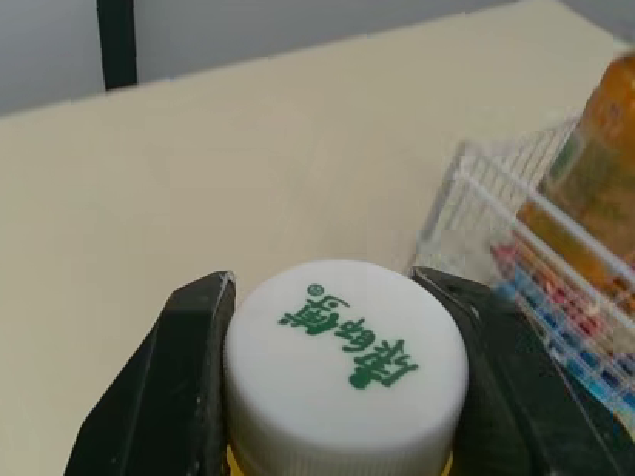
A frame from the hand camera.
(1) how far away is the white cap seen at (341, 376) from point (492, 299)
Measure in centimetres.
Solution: 2.5 centimetres
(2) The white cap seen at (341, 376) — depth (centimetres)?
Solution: 7.4 centimetres
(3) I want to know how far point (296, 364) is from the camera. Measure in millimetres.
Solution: 75 millimetres
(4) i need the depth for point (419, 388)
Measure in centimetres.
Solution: 7.3 centimetres
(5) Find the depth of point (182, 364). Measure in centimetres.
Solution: 6.9 centimetres
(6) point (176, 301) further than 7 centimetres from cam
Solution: yes
